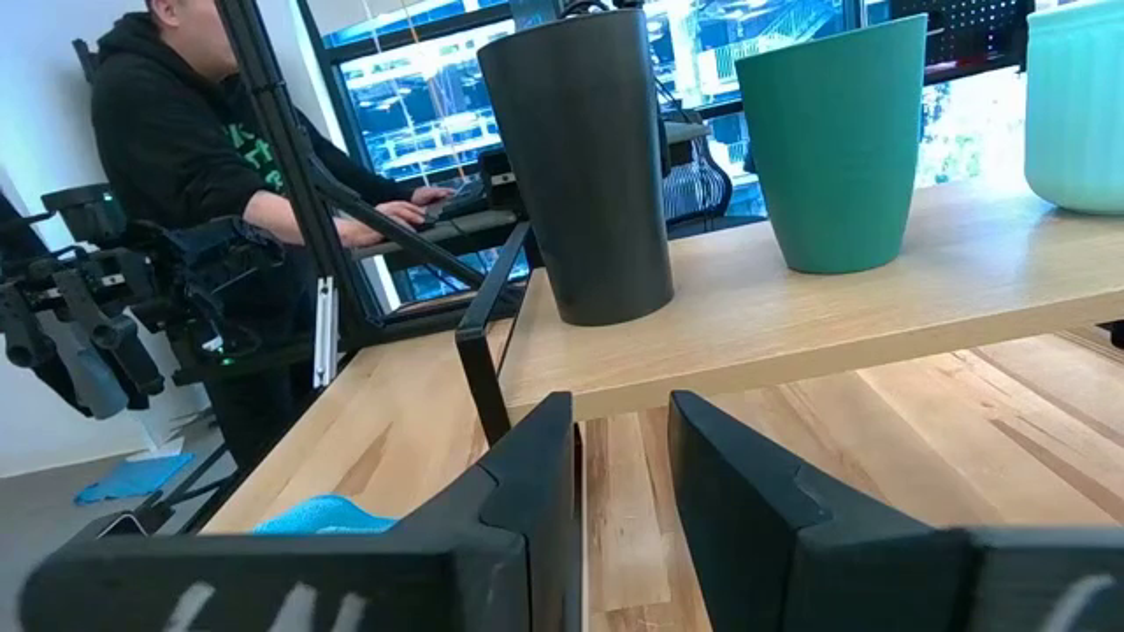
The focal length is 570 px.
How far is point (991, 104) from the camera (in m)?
2.796
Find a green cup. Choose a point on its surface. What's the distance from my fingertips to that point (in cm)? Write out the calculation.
Where the fingertips would meet: pixel (629, 414), depth ≈ 10.9 cm
Green cup: pixel (829, 88), depth ≈ 22.7 cm
Forward = object depth - fingertip depth = 22.7 - 10.9 = 11.8 cm
Right of the fingertips ≈ 9.2 cm
Down from the fingertips ≈ -11.0 cm
Straight-line distance = √(forward² + right² + down²) = √(11.8² + 9.2² + (-11.0)²) = 18.6 cm
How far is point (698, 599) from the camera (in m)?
0.294
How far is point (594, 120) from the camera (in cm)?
23.3
